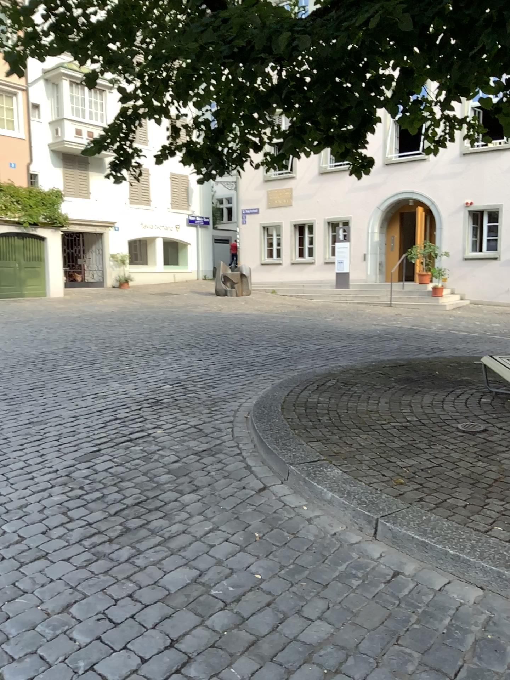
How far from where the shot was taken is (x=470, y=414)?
4703 mm

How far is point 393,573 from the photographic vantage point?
8.22 ft

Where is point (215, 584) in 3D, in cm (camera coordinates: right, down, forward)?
(-18, 108, 247)

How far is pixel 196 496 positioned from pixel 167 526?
0.39 meters

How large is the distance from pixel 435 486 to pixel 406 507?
1.27ft

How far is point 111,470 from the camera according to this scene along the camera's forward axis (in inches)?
150

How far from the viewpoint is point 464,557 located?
2.52m

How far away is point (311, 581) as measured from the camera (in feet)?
8.13

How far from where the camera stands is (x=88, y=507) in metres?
3.25

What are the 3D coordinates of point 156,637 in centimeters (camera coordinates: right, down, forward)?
(-38, 114, 214)

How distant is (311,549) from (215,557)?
46 centimetres

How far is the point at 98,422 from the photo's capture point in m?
4.80

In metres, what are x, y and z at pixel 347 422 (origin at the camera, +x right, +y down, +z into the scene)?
(0.74, 0.68, 4.54)

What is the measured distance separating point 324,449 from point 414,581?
60.1 inches

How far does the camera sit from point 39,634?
2.18 meters

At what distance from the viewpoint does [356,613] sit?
2.26 meters
